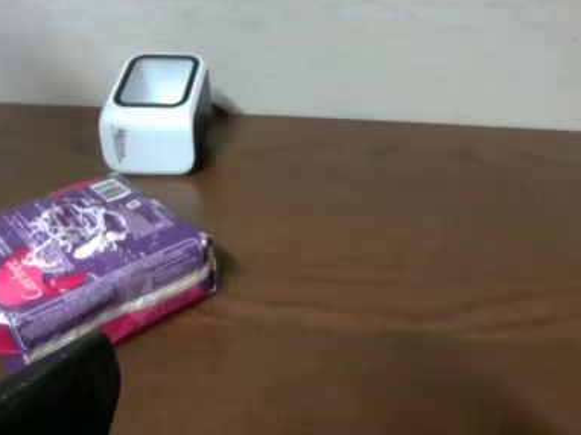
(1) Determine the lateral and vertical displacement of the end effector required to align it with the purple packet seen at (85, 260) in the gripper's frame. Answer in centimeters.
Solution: Left: 15.7 cm and down: 8.0 cm.
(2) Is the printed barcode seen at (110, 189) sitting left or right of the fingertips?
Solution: Left.
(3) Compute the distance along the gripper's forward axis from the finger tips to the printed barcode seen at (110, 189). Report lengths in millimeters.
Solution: Around 250 mm.
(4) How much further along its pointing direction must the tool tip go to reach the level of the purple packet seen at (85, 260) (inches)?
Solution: Around 6.6 in.
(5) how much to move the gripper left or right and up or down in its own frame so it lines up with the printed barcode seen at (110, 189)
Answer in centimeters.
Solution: Left: 17.9 cm and down: 7.1 cm.
